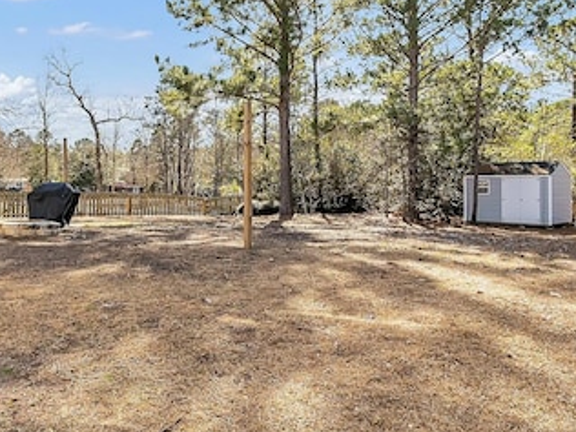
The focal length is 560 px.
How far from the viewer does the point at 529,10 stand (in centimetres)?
1642

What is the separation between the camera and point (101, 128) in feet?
93.9

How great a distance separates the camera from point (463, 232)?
14.1 metres

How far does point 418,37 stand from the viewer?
16818 millimetres

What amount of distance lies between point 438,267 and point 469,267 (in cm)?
40

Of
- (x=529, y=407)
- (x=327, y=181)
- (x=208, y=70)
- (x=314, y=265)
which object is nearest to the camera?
(x=529, y=407)

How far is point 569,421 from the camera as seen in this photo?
277 centimetres

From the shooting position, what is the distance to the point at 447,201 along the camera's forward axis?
1995 cm

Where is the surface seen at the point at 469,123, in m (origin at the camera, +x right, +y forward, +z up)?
(5.63, 19.19, 3.02)

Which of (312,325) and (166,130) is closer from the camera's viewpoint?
(312,325)

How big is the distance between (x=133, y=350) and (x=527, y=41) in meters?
16.6

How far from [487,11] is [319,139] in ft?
25.0

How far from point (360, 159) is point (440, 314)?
17.9 meters

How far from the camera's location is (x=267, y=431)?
2440mm

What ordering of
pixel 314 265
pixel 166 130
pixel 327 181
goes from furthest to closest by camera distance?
pixel 166 130
pixel 327 181
pixel 314 265

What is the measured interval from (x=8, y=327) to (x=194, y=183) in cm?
3730

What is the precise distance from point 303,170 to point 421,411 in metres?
19.9

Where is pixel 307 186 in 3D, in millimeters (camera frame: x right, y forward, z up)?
(616, 22039, 1155)

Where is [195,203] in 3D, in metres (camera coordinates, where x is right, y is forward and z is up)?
(-3.64, 21.57, 0.51)

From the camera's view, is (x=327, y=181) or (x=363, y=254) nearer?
(x=363, y=254)

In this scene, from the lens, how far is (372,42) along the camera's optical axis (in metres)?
17.6

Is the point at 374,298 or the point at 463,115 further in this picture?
the point at 463,115

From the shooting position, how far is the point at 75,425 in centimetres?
233
